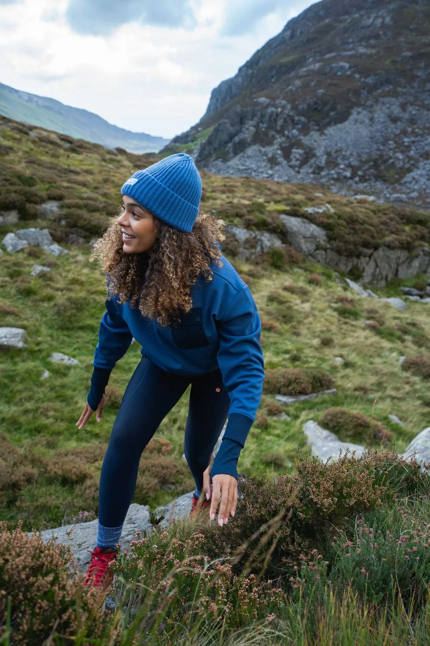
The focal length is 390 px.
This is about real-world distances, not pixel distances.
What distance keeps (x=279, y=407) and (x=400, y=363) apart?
15.3 feet

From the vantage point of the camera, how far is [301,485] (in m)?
2.70

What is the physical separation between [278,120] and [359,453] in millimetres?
62626

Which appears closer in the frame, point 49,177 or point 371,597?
point 371,597

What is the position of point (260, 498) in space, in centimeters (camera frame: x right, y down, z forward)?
(31, 120, 267)

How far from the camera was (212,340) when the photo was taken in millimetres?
2443

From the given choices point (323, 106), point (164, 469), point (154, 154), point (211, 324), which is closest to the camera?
point (211, 324)

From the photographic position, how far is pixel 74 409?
6688 mm

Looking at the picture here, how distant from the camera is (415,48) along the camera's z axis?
6412cm

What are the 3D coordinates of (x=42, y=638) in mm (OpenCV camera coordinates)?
(-600, 1095, 1362)

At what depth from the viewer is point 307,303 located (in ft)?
45.0

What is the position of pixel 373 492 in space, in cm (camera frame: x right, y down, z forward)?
(112, 119, 276)

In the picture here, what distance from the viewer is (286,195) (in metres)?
25.0

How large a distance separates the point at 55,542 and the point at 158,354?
1.66 meters

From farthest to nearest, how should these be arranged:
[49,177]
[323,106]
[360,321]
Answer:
[323,106] → [49,177] → [360,321]

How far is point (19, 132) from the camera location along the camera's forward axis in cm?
2486

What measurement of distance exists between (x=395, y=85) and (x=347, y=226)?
53273 mm

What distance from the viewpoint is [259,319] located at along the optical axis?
8.29ft

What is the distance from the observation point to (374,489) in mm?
2906

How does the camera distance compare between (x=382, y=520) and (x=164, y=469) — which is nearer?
(x=382, y=520)

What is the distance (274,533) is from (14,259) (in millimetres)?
11647

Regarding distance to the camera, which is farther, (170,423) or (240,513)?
(170,423)

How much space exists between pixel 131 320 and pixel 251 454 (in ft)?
13.1
